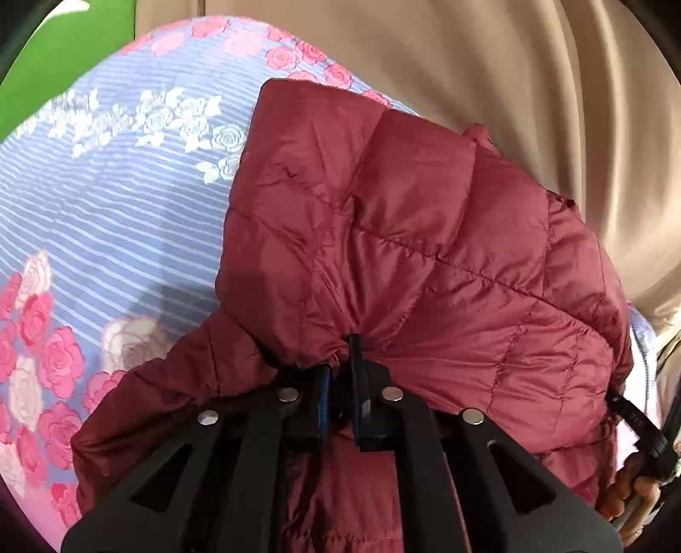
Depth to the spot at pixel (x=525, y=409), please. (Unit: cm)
about 12.3 centimeters

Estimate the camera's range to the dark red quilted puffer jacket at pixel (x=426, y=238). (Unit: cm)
about 14.5 centimeters

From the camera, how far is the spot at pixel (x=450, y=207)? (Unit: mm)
about 148 millimeters

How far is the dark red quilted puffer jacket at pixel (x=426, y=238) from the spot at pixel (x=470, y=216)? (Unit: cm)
about 3.7 centimeters

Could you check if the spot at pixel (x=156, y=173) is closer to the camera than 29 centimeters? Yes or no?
yes

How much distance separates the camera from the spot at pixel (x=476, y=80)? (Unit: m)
about 0.184 meters

